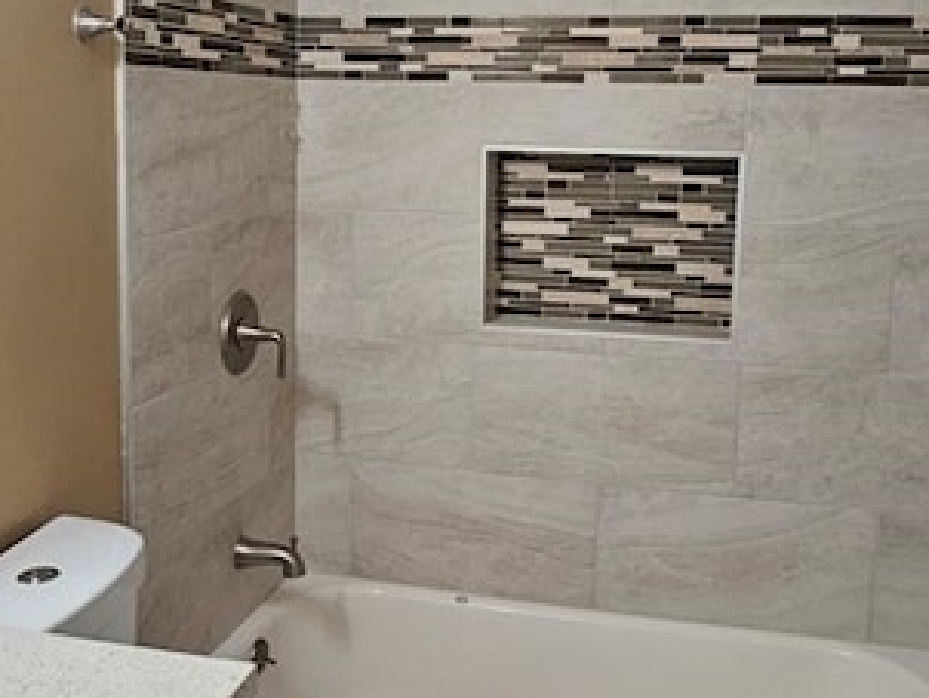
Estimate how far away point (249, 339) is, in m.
2.410
